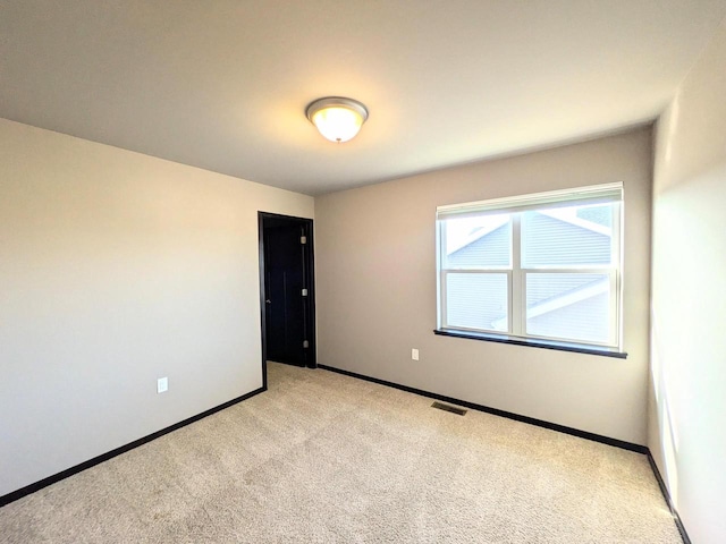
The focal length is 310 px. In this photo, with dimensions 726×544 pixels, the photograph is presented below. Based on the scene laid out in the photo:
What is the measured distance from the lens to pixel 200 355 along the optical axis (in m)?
2.93

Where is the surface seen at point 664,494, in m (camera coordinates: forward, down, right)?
(1.85, 1.34, 1.81)

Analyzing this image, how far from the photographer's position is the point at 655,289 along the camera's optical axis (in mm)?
2088

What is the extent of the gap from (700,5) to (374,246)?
282cm

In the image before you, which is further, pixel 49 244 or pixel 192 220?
pixel 192 220

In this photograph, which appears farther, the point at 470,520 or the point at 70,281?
the point at 70,281

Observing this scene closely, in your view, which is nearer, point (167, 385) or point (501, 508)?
point (501, 508)

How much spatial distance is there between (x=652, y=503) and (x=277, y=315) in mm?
4177

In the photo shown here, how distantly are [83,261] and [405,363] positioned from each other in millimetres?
2995

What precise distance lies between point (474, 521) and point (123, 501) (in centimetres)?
207

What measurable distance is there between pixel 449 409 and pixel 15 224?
3598mm

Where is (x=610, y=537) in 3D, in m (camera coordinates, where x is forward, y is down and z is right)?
(1.58, 1.36, 1.27)

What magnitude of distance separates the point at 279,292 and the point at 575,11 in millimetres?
4197

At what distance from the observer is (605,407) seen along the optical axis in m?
2.38

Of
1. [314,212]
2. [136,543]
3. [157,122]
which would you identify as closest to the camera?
[136,543]

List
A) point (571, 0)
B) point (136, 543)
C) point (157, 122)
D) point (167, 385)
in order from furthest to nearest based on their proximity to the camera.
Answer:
1. point (167, 385)
2. point (157, 122)
3. point (136, 543)
4. point (571, 0)

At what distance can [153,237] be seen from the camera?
8.56ft

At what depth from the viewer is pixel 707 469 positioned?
1.33 m

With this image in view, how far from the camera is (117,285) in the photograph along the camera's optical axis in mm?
2391

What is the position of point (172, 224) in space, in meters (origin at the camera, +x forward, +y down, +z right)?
(2.74, -0.42, -1.69)

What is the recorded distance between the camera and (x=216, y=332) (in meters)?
3.07

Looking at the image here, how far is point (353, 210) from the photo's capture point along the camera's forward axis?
3.81 metres

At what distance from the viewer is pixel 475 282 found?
306 cm
